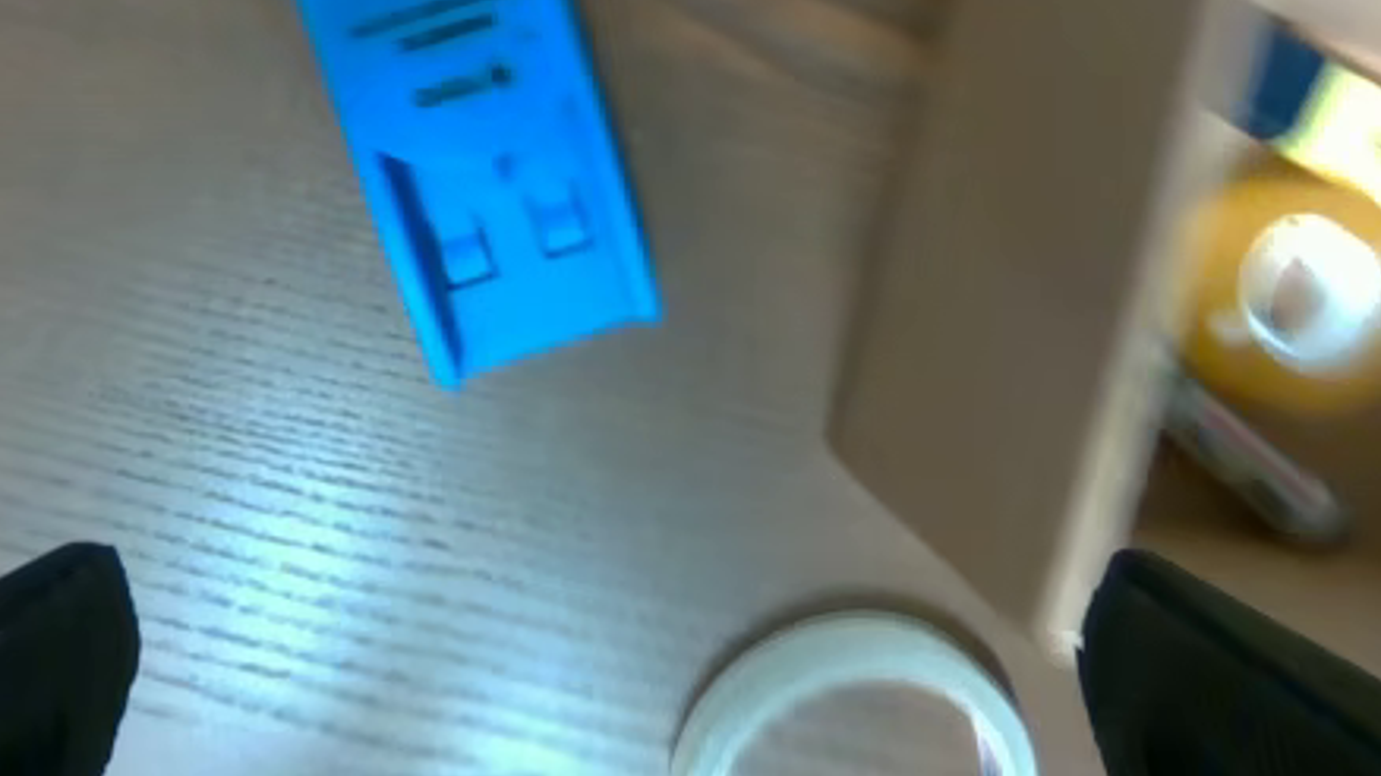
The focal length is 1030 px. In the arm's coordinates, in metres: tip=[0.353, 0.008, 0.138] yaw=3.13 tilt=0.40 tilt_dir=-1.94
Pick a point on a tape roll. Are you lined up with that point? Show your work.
Tape roll: pixel (1303, 285)
Spot straight below the gripper: (505, 339)
Offset right in the image ~ 0.199 m
Offset up in the image ~ 0.012 m
Image right, in the arm's axes = (cos(yaw), sin(yaw)) = (cos(3.13), sin(3.13)) = (-1.000, 0.012)
Image up, in the arm's axes = (-sin(yaw), cos(yaw)) = (-0.012, -1.000)
Move = offset right * image right + offset up * image up = 0.199 * (-1.000, 0.012) + 0.012 * (-0.012, -1.000) = (-0.199, -0.010) m
Target = tip + move = (0.353, 0.008) + (-0.199, -0.010) = (0.154, -0.002) m
Length of the move = sqrt((-0.199)**2 + (-0.010)**2) = 0.199 m
Lined up (within 0.02 m)? 0.199 >= 0.02, so no
